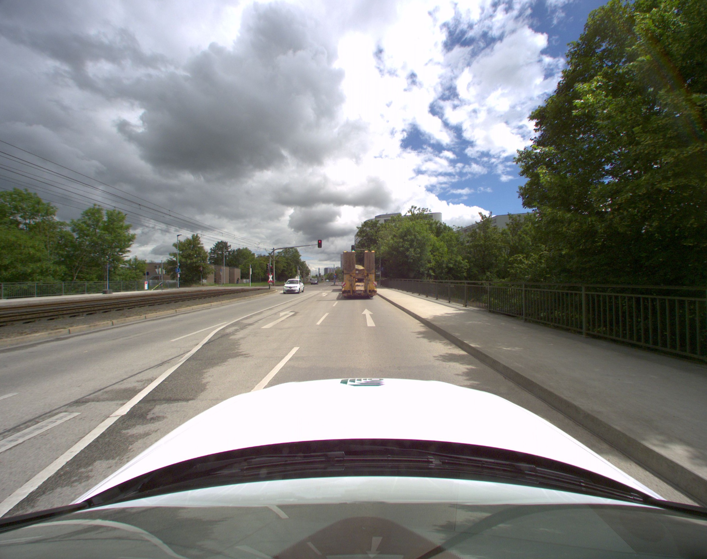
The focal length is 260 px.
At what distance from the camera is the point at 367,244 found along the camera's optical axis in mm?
53479

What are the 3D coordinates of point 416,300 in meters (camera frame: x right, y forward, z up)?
(3.46, 15.69, -1.35)

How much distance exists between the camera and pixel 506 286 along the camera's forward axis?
9933 millimetres

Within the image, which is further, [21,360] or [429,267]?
[429,267]

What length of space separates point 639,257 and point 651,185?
2.69 m

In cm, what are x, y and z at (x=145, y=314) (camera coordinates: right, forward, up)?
(-888, 1104, -151)

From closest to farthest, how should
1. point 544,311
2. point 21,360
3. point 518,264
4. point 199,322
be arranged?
point 21,360 < point 544,311 < point 199,322 < point 518,264

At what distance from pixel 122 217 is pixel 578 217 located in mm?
41014

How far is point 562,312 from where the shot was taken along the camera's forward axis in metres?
6.69

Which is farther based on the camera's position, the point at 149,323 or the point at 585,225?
the point at 149,323

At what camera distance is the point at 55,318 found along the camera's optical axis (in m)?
10.1

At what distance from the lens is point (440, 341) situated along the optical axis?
20.9ft

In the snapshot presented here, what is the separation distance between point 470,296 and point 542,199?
5269 millimetres

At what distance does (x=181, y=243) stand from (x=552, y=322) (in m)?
53.7

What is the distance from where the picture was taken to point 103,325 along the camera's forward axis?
897cm

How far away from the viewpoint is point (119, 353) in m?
5.66

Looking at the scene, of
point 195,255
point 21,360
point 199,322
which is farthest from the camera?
point 195,255

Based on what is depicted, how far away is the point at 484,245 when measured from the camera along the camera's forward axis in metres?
37.6

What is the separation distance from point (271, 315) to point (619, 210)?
11218 mm

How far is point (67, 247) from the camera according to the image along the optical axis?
30.4m

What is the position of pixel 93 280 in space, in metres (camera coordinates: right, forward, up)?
(-28.99, 28.97, -0.31)

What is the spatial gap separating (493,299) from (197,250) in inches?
2024

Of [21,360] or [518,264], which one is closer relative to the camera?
[21,360]
